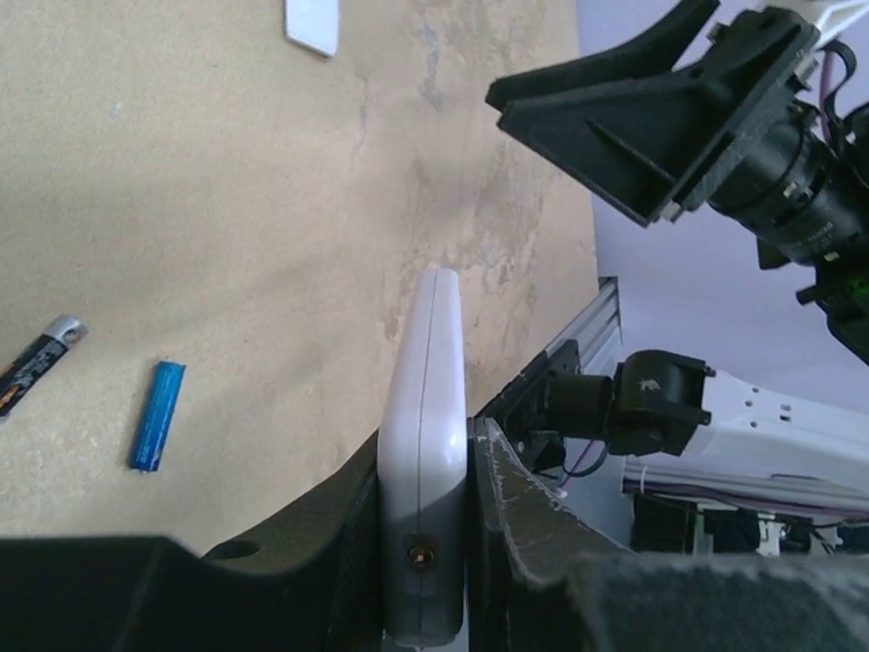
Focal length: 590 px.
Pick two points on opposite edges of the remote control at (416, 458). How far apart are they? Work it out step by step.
Real span: about 1.6 cm
Opposite edges: (378, 458), (466, 458)
Apparent span = 466 - 378 = 88 px
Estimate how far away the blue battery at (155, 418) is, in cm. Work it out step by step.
Real span: about 4.3 cm
Opposite edges: (141, 470), (172, 362)
Apparent span = sqrt((172 - 141)^2 + (470 - 362)^2) = 112 px
Depth = focal length * real span / apparent span = 590 * 4.3 / 112 = 22.7 cm
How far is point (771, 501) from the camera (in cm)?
81.2
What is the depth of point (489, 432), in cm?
12.8
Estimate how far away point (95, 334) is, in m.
0.213
